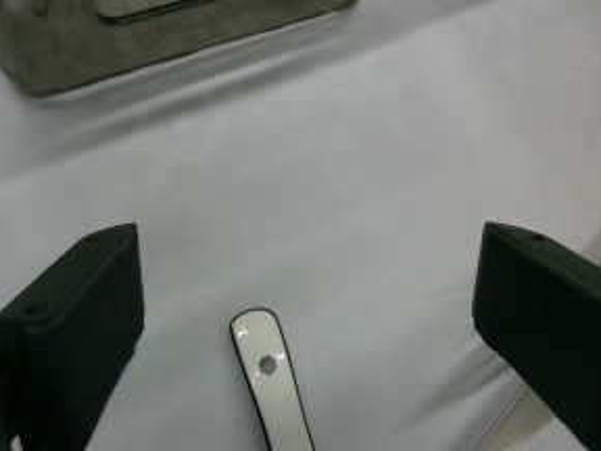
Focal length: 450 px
(1) How far is point (x=395, y=424) from me, looking through this camera? Roughly is fine.
Solution: 7 inches
(2) Camera-to-point (x=122, y=268) range? Roughly is fine.
Solution: 3 inches
(3) how far away is point (x=257, y=32) from the camera in this shot
Roughly is fine.
Solution: 7 inches
